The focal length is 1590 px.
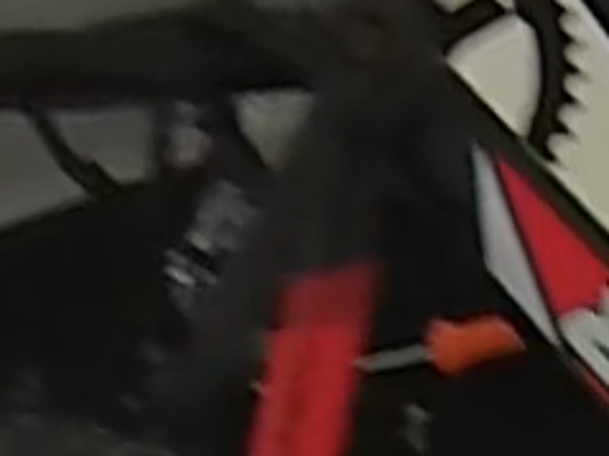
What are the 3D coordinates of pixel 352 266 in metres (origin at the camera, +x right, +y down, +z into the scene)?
(0.018, 0.014, 0.585)

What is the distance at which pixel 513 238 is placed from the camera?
57.2 cm

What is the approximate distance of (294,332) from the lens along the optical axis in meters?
0.593

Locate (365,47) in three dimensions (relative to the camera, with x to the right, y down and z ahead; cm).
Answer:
(2.0, -5.9, 51.6)

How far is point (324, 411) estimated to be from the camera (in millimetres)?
595

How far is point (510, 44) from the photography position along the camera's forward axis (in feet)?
2.084

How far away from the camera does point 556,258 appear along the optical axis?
0.574 meters

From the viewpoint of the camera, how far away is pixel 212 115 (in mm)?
647

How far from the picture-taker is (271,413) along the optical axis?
1.961 feet

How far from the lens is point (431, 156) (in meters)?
0.586

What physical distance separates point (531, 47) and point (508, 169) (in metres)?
0.084

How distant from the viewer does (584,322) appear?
0.576 meters

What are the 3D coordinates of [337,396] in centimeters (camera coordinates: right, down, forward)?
(1.3, 6.2, 59.3)

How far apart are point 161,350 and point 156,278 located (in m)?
0.034
